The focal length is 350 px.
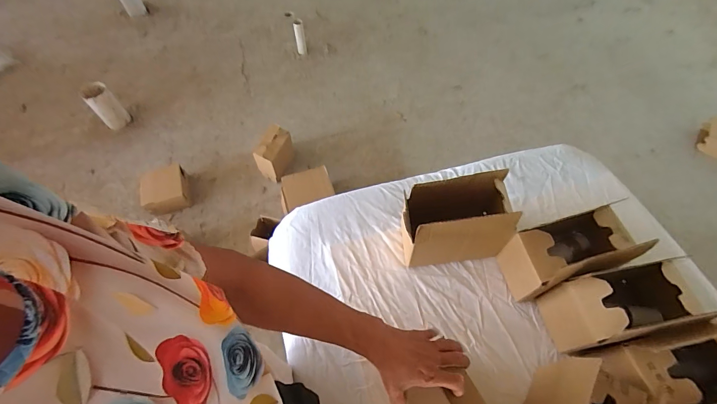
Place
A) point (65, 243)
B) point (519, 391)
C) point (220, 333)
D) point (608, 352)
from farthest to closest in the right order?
point (519, 391) > point (608, 352) > point (220, 333) > point (65, 243)

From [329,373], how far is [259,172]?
1137mm

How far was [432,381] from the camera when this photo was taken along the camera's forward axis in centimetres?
43.8

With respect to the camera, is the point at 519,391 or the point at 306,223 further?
the point at 306,223

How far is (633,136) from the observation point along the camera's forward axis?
1711 mm

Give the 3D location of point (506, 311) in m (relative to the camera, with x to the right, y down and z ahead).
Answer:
(0.270, 0.199, 0.635)

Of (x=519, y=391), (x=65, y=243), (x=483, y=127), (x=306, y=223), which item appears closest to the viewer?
(x=65, y=243)

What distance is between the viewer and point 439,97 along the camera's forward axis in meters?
1.898

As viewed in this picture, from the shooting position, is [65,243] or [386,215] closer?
[65,243]

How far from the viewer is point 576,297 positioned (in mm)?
533

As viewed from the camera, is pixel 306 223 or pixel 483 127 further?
pixel 483 127

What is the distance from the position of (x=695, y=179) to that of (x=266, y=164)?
1912 millimetres

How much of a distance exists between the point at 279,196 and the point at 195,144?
1.914ft

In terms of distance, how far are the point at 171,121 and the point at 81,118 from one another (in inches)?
17.34

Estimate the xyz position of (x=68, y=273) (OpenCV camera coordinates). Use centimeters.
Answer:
(-17.1, 4.2, 20.5)

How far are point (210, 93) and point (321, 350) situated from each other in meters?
1.648

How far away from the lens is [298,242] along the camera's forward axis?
0.709 meters

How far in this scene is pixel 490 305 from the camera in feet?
2.077

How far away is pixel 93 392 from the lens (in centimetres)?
17.1

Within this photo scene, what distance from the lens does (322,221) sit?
74.1 cm

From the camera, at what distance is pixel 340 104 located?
1.721 meters

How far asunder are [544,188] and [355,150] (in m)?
0.898

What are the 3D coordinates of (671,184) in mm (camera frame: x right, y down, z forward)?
(1396, -80, 1551)
